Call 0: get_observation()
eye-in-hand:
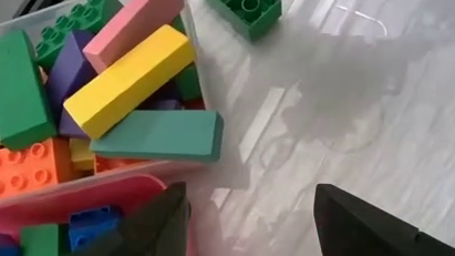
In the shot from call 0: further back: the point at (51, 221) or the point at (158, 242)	The point at (51, 221)
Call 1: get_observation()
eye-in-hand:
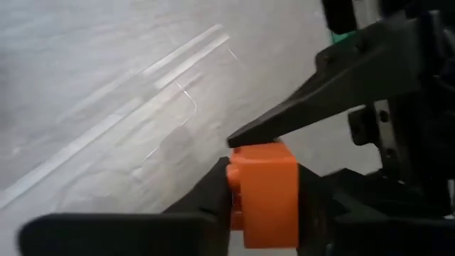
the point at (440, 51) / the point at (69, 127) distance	8.2 inches
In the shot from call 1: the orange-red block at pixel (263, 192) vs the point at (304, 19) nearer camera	The orange-red block at pixel (263, 192)
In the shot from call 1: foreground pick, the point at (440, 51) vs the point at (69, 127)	The point at (440, 51)
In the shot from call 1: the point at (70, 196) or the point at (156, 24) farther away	The point at (156, 24)
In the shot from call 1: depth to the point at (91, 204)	6.1 inches
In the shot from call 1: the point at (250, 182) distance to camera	3.0 inches
